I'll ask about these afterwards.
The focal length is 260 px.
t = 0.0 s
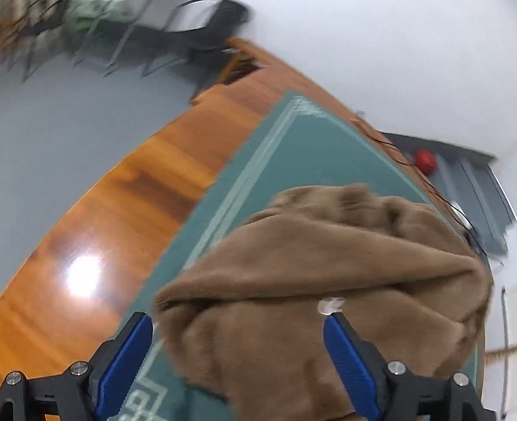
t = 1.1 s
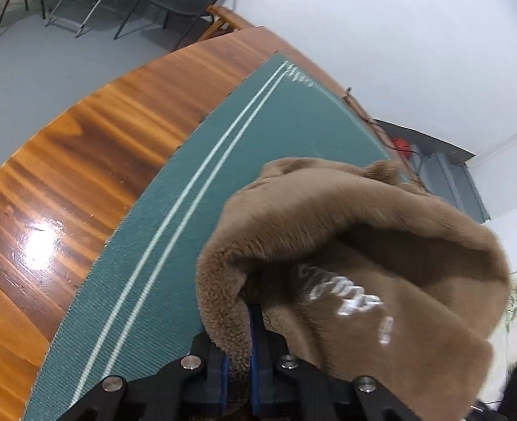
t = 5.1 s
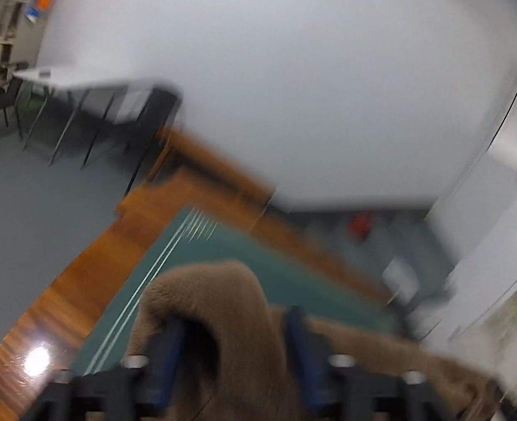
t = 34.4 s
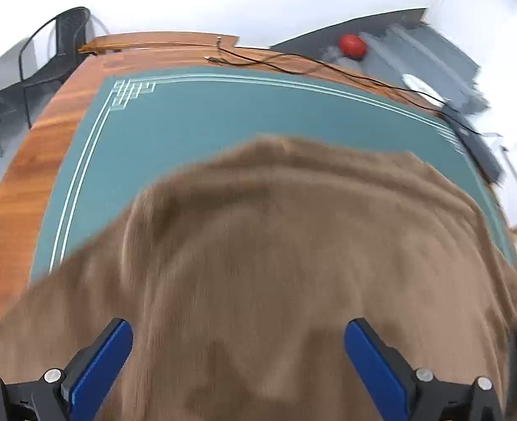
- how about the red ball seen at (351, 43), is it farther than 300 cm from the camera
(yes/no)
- No.
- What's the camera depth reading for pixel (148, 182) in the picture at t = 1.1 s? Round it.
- 20 cm.
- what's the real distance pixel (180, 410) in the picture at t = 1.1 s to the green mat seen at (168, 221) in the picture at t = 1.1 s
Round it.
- 15 cm.
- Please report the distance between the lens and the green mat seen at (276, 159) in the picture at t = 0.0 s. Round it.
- 41 cm.
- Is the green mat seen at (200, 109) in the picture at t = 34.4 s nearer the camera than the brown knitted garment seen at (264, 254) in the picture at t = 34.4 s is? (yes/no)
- No.
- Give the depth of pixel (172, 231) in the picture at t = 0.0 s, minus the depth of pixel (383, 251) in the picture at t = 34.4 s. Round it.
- 4 cm.
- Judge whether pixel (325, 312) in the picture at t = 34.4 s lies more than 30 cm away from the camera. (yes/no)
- No.
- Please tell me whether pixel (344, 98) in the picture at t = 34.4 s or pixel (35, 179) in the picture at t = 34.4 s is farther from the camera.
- Pixel (344, 98) in the picture at t = 34.4 s.
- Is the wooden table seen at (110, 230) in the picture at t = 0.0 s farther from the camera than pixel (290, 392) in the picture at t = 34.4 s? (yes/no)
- Yes.
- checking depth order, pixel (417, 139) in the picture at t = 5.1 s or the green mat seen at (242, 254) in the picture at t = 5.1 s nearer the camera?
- The green mat seen at (242, 254) in the picture at t = 5.1 s.
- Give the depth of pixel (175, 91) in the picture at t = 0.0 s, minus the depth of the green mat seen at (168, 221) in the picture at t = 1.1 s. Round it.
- 153 cm.
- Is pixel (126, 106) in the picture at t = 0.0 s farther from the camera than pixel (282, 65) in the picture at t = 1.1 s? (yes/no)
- Yes.
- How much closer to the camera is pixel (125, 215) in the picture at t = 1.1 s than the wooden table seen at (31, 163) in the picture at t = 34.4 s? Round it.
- 4 cm.
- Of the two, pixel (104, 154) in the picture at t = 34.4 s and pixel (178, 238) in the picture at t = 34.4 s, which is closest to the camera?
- Pixel (178, 238) in the picture at t = 34.4 s.
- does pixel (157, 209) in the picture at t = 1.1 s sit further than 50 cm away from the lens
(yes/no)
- No.
